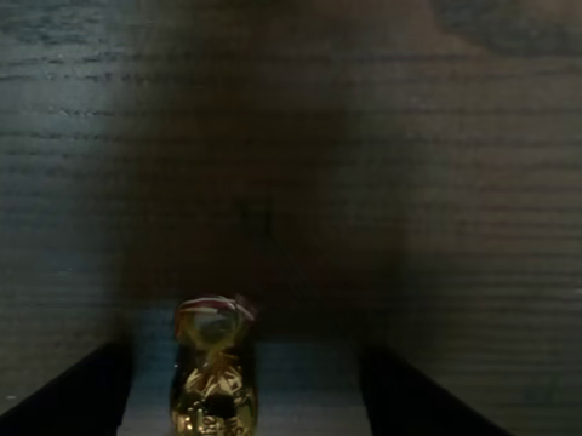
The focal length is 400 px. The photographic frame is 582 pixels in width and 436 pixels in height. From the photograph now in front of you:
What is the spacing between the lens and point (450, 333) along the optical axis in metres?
0.103

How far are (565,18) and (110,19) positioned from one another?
0.088m

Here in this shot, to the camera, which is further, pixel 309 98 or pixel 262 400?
pixel 262 400

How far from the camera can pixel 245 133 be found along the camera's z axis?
0.265 feet

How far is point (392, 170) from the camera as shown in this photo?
8.8cm

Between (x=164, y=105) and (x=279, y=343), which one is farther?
(x=279, y=343)

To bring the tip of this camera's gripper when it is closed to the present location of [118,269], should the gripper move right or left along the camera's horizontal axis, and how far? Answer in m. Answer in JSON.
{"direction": "left", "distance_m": 0.029}

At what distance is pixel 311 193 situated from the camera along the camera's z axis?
87mm

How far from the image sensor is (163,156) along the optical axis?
80 mm

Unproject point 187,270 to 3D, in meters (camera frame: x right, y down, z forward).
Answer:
(-0.024, 0.012, 0.088)

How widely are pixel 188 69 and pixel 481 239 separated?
0.075m

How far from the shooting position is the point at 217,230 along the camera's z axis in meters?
0.086

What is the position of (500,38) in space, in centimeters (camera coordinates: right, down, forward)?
(4.1, -3.6, 8.3)

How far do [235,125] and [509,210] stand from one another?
2.54 inches

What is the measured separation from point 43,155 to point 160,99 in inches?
1.07

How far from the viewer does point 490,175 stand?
92 millimetres

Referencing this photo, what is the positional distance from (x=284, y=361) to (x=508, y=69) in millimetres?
81

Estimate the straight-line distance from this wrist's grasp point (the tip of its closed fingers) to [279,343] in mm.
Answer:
7

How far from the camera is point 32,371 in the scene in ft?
0.298

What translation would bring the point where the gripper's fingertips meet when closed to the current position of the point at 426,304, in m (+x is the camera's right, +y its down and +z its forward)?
(0.042, -0.011, 0.001)

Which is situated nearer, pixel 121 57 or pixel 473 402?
pixel 121 57

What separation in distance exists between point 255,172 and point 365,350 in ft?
0.175

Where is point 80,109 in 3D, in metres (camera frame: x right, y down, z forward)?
(-0.042, -0.022, 0.075)

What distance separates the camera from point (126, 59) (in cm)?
7.4
